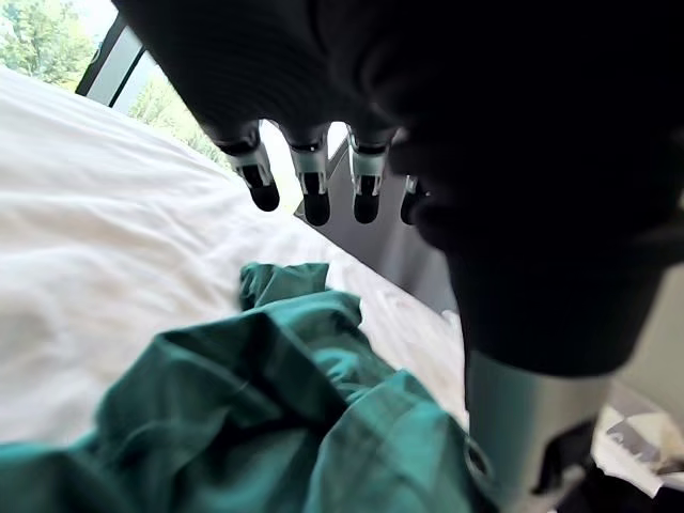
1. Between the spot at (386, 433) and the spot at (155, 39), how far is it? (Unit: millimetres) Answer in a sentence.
From the spot at (155, 39) to the spot at (386, 433) it is 101 millimetres.
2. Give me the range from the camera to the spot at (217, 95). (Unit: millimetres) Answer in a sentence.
The distance between the lens and the spot at (217, 95) is 78 millimetres.
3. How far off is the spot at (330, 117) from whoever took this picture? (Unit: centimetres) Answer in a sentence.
The estimated depth of the spot at (330, 117) from the camera is 8.3 centimetres.
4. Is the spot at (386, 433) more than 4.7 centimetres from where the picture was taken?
Yes.
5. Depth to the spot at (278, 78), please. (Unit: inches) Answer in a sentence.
The spot at (278, 78) lies at roughly 2.8 inches from the camera.
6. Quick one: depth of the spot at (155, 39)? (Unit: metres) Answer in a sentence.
Seen from the camera, the spot at (155, 39) lies at a depth of 0.067 metres.
